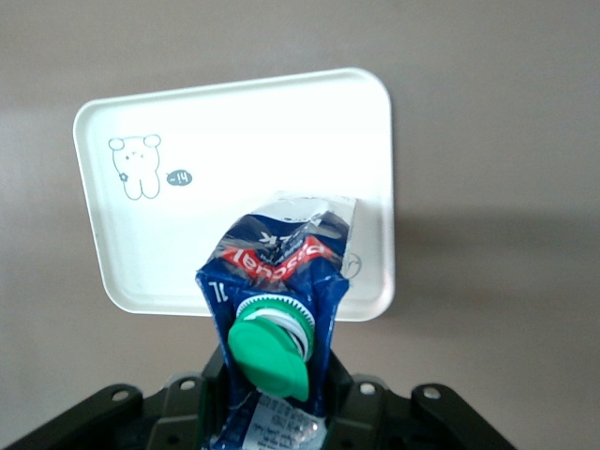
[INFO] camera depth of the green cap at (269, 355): 12.8 cm
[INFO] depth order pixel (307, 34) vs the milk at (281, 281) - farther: pixel (307, 34)
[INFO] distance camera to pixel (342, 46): 30.2 cm
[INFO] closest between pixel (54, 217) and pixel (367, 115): pixel (367, 115)
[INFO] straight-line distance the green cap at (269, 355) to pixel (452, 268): 24.0 cm
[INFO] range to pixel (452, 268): 31.9 cm
